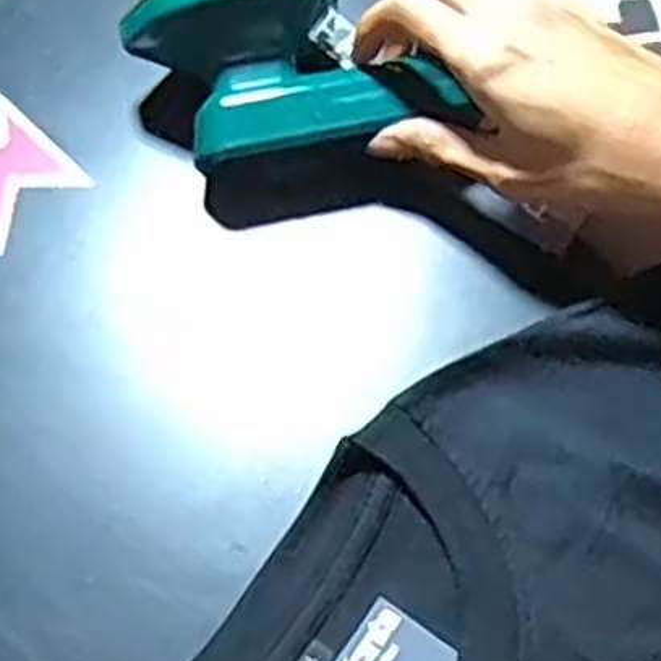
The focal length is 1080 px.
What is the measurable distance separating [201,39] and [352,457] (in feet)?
0.715

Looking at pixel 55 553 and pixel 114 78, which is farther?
pixel 114 78

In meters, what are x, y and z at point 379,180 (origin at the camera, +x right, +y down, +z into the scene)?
(0.022, -0.067, 0.484)

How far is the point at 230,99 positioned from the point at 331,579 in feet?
0.681

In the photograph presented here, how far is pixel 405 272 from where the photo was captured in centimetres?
47.9

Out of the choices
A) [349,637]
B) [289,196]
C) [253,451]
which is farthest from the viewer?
[289,196]

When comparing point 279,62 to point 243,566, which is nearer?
point 243,566

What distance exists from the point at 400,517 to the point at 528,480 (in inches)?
2.03

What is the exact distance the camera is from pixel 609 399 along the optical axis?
1.431ft

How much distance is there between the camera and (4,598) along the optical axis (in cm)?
41.9

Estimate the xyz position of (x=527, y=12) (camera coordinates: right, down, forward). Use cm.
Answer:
(7.8, -12.6, 42.2)

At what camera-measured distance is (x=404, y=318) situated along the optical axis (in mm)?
468

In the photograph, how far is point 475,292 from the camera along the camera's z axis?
1.548 feet

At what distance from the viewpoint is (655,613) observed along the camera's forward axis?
1.301 feet

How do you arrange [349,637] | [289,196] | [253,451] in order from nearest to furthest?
1. [349,637]
2. [253,451]
3. [289,196]

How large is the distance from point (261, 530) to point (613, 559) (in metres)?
0.133

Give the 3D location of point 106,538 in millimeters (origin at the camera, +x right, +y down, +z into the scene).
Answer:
(-87, 80, 428)

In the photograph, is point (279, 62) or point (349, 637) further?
point (279, 62)

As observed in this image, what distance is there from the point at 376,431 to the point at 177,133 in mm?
183

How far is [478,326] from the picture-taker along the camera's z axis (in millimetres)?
461

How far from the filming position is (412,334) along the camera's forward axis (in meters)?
0.464

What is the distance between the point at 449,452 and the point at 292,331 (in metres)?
0.090

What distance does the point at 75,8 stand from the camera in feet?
1.797
